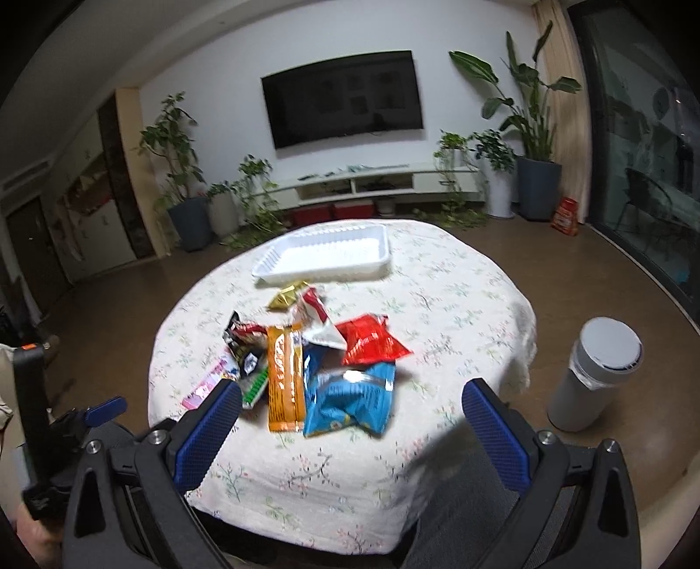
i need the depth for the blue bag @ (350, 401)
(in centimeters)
around 24.3 cm
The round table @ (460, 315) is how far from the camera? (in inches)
around 14.3 in
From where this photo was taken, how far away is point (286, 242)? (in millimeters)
around 650 mm
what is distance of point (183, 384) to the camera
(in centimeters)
around 31.8 cm
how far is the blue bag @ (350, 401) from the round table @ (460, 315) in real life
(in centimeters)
around 21.1 cm
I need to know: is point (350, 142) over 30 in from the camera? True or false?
true
